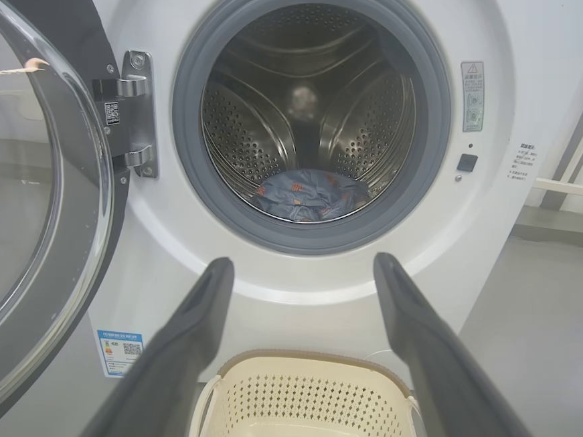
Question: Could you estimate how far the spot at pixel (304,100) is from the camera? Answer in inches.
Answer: 27.9 inches

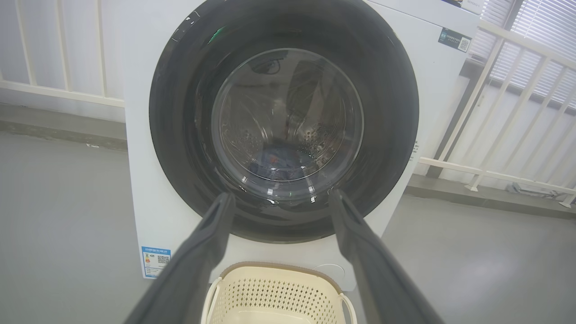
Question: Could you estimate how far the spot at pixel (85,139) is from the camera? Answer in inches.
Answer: 42.4 inches

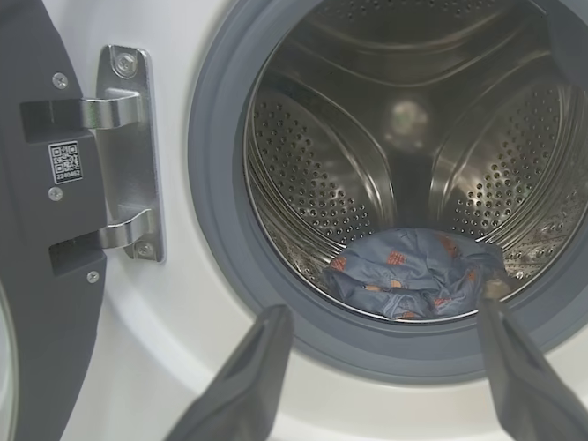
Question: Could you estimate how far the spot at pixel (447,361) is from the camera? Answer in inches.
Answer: 13.0 inches

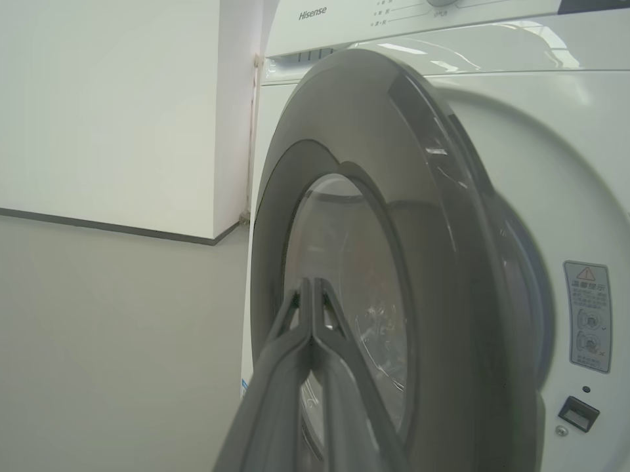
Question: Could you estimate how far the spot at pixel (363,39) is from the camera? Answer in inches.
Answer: 15.0 inches

